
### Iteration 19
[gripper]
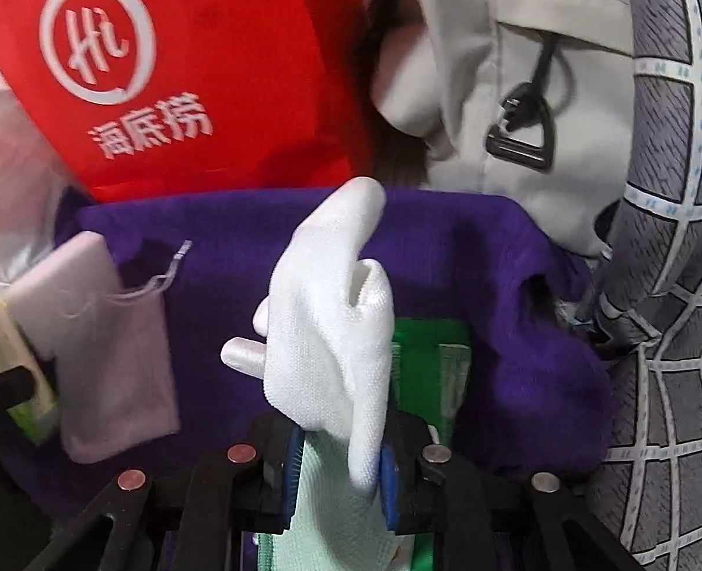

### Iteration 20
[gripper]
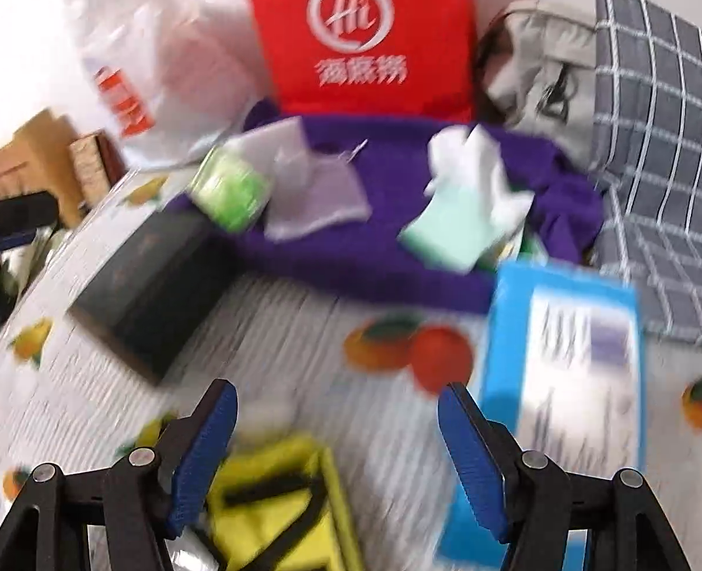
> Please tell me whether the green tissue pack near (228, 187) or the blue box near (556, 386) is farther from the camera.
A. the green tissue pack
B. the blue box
A. the green tissue pack
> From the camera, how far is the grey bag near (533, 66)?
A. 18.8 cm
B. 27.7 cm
B. 27.7 cm
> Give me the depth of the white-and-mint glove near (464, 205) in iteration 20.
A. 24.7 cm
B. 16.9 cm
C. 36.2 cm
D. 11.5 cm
A. 24.7 cm
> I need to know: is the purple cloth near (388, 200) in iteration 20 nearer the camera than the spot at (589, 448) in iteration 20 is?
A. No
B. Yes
A. No
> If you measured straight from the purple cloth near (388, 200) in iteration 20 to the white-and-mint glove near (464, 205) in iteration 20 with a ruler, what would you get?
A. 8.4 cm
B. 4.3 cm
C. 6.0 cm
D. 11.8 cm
A. 8.4 cm
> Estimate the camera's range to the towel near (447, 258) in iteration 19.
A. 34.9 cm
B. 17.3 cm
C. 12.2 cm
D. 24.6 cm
B. 17.3 cm
